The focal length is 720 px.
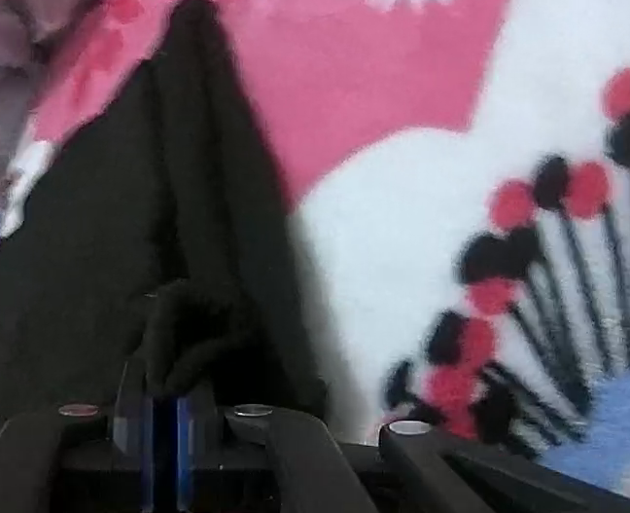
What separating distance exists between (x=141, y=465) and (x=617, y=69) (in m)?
0.109

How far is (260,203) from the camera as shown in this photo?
20.8 centimetres

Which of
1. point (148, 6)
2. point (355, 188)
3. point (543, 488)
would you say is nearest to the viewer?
point (543, 488)

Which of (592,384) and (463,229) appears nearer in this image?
(592,384)

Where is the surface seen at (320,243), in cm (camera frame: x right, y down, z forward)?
(0.1, -0.3, 18.6)

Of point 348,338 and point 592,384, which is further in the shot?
point 348,338

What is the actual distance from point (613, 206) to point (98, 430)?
0.092 meters

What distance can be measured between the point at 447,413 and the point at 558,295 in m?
0.030

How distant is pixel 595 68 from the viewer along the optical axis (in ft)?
0.436

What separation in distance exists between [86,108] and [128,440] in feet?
1.413

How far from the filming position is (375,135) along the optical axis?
0.610ft

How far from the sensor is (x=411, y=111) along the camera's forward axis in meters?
0.178

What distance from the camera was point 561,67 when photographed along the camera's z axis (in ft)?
0.462

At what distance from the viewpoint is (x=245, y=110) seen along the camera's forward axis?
0.252 meters

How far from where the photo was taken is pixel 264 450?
3.72 inches

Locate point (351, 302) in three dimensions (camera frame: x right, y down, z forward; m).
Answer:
(0.008, 0.010, 0.166)

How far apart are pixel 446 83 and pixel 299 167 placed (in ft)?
0.184

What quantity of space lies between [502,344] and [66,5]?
0.535 m

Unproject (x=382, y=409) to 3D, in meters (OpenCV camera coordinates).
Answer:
(0.014, 0.031, 0.145)

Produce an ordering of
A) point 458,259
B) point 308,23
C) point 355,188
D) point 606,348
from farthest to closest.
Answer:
point 308,23
point 355,188
point 458,259
point 606,348

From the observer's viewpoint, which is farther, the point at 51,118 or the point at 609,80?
the point at 51,118

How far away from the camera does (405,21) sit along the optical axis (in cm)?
19.7

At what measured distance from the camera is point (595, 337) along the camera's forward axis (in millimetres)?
119
